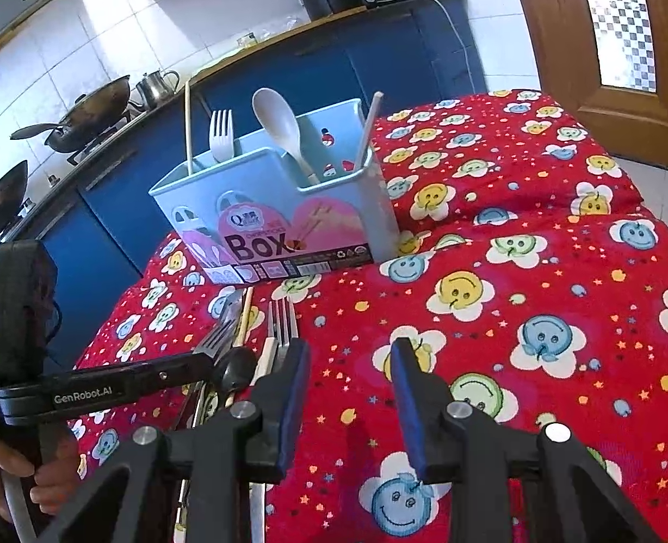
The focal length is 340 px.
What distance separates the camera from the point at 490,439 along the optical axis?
0.224ft

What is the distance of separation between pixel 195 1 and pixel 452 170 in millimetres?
1354

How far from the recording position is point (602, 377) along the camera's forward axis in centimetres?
10.9

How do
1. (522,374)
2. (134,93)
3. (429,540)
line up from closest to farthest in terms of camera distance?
(429,540) < (522,374) < (134,93)

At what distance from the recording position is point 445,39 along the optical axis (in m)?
1.081

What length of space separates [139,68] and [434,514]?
4.671ft

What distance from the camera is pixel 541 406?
0.117 meters

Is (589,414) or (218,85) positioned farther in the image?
(218,85)

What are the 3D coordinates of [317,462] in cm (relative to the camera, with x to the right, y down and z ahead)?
(-0.9, 9.5, 14.6)

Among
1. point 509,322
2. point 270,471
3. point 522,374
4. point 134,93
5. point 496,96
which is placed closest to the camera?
point 270,471

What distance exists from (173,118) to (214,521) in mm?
847

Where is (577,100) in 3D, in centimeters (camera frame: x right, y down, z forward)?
(101.3, -71.3, 97.9)

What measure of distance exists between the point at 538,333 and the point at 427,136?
29.5 centimetres

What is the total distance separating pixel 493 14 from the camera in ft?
3.302

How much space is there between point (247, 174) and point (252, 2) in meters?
1.392

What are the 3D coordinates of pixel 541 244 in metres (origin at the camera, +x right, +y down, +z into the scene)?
(0.130, -0.017, 0.180)

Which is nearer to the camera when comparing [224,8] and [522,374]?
[522,374]

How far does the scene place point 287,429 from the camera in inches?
3.00

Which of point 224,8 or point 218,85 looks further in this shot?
point 224,8

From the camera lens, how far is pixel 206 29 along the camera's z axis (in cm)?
100.6

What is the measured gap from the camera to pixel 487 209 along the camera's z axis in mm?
246

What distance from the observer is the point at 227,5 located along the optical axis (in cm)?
100.2

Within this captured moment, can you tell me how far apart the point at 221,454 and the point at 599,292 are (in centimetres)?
18.8
